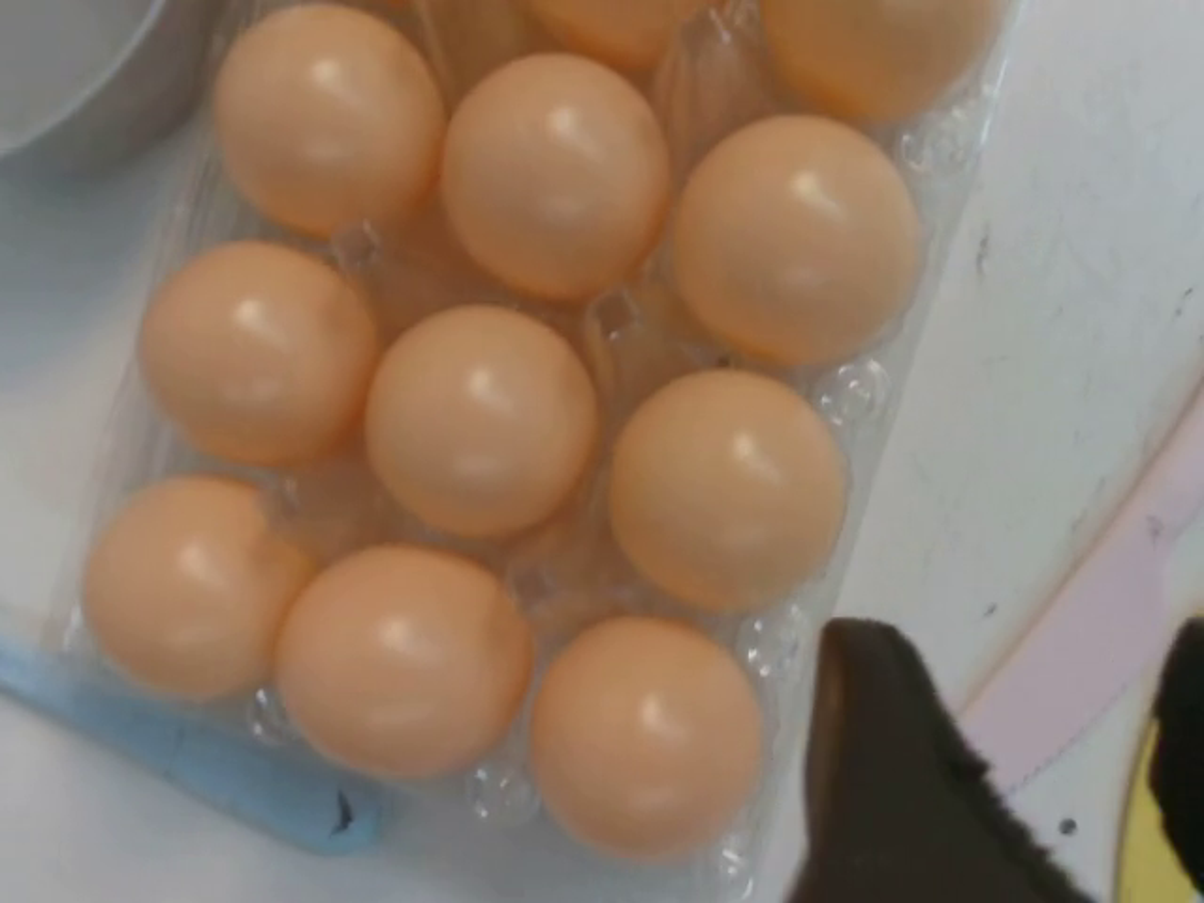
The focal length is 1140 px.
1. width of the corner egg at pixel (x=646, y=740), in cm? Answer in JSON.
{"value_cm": 4.2}
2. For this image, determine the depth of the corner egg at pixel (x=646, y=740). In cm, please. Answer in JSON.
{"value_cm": 19.8}
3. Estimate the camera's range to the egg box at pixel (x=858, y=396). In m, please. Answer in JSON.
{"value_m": 0.247}
